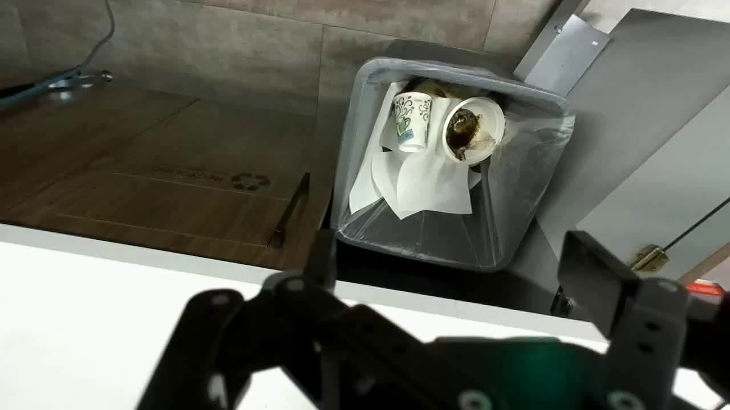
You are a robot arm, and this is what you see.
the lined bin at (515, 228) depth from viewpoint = 855 mm
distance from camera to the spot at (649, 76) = 732 mm
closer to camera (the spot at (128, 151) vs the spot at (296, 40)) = the spot at (128, 151)
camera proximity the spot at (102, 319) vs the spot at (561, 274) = the spot at (561, 274)
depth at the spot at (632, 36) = 815 mm
